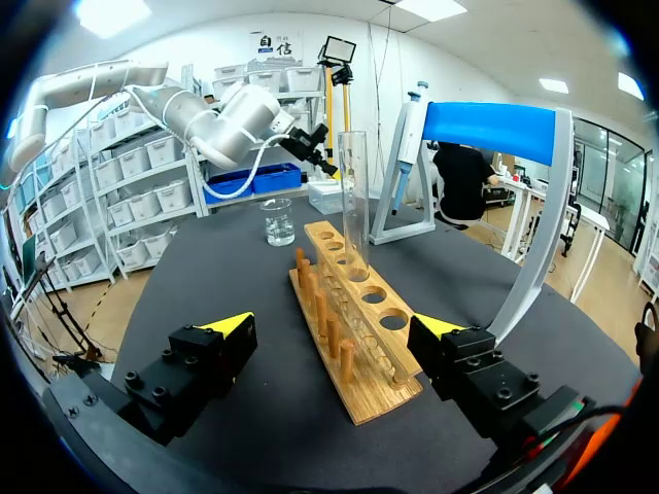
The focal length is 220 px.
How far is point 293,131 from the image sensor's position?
0.479 m

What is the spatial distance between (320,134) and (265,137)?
0.139 metres

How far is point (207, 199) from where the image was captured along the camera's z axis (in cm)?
157.2

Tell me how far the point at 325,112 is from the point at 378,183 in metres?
1.352

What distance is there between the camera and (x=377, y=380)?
165 millimetres

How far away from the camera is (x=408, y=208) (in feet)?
1.933

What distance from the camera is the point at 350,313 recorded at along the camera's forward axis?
240mm

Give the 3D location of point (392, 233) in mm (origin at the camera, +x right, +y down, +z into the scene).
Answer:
(120, -16, 429)

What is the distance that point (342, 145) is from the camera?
137 mm

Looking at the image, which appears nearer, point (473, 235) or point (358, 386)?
point (358, 386)

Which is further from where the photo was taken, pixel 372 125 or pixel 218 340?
pixel 372 125

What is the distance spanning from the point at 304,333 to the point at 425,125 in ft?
1.135

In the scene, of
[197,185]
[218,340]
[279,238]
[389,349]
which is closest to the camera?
[218,340]

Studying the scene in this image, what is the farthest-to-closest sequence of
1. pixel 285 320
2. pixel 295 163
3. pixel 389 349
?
pixel 295 163, pixel 285 320, pixel 389 349

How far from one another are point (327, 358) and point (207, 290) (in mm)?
235

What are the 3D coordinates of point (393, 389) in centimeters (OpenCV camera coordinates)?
(5.3, 13.1, 15.4)

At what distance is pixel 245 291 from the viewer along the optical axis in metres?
0.307

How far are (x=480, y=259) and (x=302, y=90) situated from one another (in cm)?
182.0

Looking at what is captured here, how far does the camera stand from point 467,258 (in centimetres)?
34.9

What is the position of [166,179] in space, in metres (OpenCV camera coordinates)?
(-1.737, -0.635, 1.694)

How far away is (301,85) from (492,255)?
1.834 meters

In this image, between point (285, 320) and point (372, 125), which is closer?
point (285, 320)

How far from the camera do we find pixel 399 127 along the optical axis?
1.091ft
